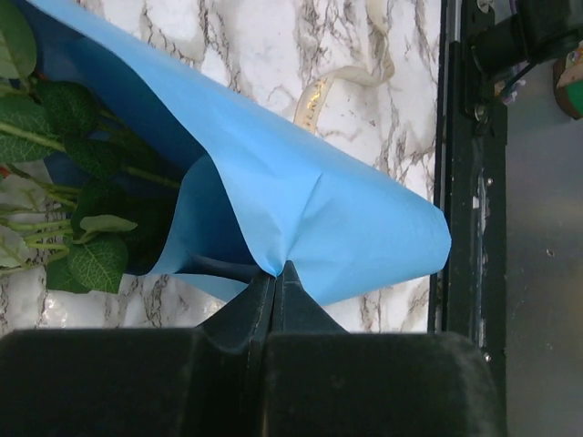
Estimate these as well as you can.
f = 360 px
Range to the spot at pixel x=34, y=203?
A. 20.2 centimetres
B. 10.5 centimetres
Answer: A
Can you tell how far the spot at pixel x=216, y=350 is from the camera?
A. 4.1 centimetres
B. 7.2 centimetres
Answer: A
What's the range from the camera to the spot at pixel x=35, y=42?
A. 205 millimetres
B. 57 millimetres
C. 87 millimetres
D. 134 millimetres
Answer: A
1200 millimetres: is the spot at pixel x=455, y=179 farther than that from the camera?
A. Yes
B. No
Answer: B
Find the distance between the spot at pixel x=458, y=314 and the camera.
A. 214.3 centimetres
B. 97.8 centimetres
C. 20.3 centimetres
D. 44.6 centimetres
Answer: D
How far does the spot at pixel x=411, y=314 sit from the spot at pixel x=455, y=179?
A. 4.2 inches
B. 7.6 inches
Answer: B
